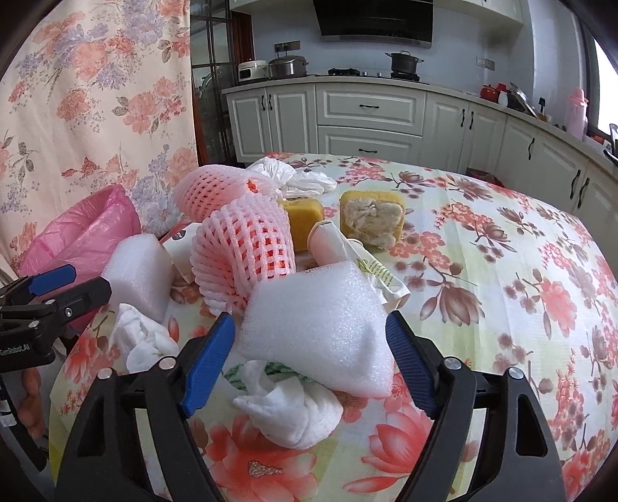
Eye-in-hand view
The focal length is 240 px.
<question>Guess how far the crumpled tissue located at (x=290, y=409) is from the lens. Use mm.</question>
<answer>Close to 93 mm.</answer>
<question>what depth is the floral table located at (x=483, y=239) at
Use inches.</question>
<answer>Somewhere near 10 in.</answer>
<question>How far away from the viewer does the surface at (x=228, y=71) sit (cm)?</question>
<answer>The depth is 165 cm.</answer>
